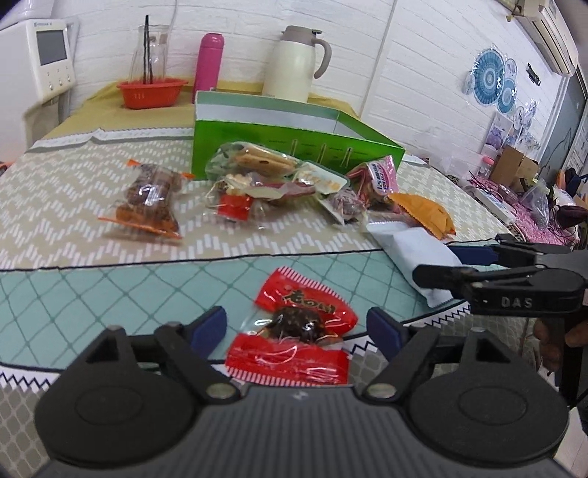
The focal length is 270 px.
What is the distance between the red basket near column 151, row 92 and the red snack packet near column 301, row 324, measured point to point in inches? 23.7
Quick check: how far is the brown candy bag near column 147, row 206 from the surface at column 383, row 364 in inches? 7.9
Need depth of the red snack packet near column 301, row 324 from the camera. In inches, please. 6.1
Tell me which of the red basket near column 151, row 92 and the brown candy bag near column 147, row 206 is more distant from the lens. red basket
The surface at column 241, row 115 is how far from the camera in inches? 17.2
